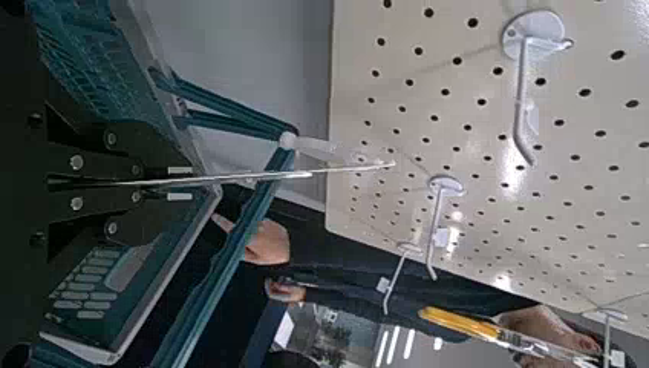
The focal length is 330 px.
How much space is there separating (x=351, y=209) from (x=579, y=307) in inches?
13.89

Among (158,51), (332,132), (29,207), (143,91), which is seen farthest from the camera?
(332,132)

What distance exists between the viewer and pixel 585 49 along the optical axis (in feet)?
0.67

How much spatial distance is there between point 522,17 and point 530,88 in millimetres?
54

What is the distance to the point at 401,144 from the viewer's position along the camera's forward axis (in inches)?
12.98

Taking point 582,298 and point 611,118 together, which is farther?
point 582,298

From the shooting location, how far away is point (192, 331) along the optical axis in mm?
177

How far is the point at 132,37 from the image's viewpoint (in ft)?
0.75

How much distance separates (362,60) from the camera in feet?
0.88

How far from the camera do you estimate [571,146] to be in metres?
0.26

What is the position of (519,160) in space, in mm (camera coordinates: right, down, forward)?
(170, -24, 291)

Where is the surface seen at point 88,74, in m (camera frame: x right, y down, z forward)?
(-0.205, -0.098, 0.283)

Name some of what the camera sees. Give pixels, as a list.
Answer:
- card (291, 175)

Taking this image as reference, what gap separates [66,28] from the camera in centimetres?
24.5

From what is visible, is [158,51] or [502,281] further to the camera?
[502,281]

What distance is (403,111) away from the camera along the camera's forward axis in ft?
0.97

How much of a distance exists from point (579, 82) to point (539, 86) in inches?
0.88

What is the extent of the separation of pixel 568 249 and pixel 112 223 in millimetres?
430
